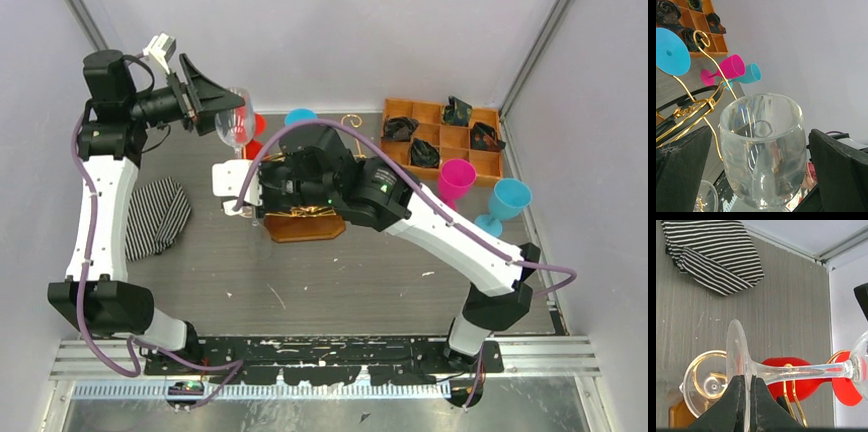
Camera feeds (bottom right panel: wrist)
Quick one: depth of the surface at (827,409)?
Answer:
About 0.745 meters from the camera.
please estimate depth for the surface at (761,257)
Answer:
The depth is 0.727 meters.
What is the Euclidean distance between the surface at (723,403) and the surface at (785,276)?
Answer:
approx 0.686 meters
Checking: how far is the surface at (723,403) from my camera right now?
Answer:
About 0.100 meters from the camera.
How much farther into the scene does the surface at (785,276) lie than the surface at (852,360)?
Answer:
I'd say 0.576 meters.
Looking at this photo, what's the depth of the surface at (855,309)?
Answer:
Its depth is about 0.798 meters.
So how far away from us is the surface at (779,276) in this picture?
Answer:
Roughly 0.751 meters from the viewpoint.
